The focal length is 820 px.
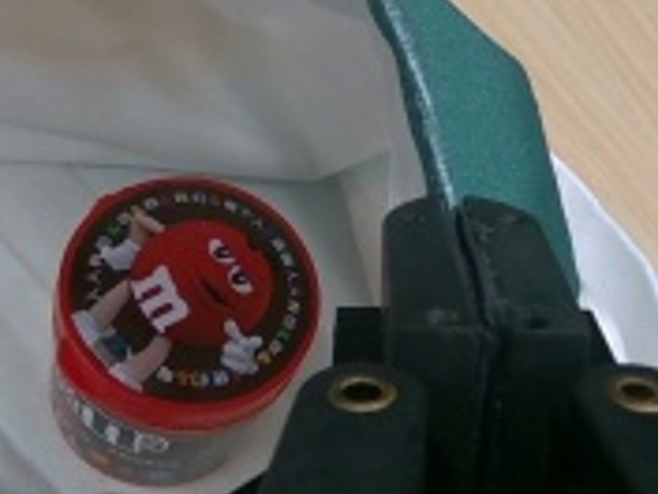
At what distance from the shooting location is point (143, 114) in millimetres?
279

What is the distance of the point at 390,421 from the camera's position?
66 millimetres

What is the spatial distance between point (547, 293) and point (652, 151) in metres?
0.35

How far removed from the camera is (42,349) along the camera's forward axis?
0.853ft

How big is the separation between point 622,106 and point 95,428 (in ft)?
1.01

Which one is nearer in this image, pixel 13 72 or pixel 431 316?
pixel 431 316

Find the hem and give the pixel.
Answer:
[454,102]

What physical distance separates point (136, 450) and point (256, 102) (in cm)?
12.1

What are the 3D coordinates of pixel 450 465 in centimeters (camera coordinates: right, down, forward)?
(1.2, 2.1, 7.9)

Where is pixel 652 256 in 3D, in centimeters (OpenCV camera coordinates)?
(14.8, 0.4, 36.2)

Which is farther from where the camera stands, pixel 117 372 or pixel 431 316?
pixel 117 372

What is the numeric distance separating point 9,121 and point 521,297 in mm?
240

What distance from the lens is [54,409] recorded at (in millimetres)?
252

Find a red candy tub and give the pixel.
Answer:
[181, 308]

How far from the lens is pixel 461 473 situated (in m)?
0.08

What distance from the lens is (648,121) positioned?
40.7 centimetres

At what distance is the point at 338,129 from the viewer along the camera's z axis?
0.924 ft

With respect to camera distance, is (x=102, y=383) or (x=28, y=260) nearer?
(x=102, y=383)

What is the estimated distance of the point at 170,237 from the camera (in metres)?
0.21
